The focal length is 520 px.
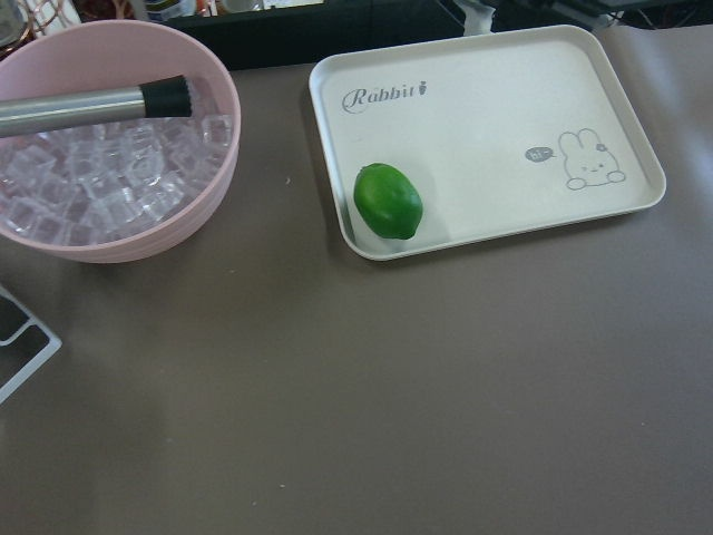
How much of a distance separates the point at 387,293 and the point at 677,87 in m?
0.389

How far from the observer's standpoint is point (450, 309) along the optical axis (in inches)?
17.16

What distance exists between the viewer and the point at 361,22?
51.0 centimetres

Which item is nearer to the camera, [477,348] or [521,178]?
[477,348]

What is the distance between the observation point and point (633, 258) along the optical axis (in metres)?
0.463

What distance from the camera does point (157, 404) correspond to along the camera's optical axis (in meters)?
0.395

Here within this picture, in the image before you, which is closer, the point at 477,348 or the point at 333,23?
the point at 477,348

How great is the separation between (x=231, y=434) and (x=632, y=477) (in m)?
0.307

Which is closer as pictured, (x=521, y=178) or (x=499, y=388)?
(x=499, y=388)

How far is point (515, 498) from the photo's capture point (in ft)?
1.262

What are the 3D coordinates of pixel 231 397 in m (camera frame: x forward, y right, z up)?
(0.400, -0.097, -0.098)

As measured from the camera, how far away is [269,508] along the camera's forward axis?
1.223 feet

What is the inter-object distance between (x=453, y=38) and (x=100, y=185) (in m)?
0.368

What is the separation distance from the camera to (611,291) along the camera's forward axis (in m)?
0.450

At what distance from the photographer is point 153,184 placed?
385 millimetres

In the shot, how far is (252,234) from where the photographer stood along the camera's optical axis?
451mm

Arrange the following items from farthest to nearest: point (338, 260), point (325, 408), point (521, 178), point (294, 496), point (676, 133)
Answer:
1. point (676, 133)
2. point (521, 178)
3. point (338, 260)
4. point (325, 408)
5. point (294, 496)

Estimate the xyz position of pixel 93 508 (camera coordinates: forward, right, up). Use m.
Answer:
(0.366, -0.187, -0.169)

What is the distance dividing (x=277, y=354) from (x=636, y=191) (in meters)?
0.364

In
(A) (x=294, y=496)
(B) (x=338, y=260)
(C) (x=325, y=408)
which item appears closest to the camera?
(A) (x=294, y=496)

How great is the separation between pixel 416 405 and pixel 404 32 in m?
0.371

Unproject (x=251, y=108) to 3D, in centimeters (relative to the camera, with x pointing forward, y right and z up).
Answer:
(49.9, -10.2, 15.6)

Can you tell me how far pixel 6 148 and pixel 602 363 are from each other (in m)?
0.494
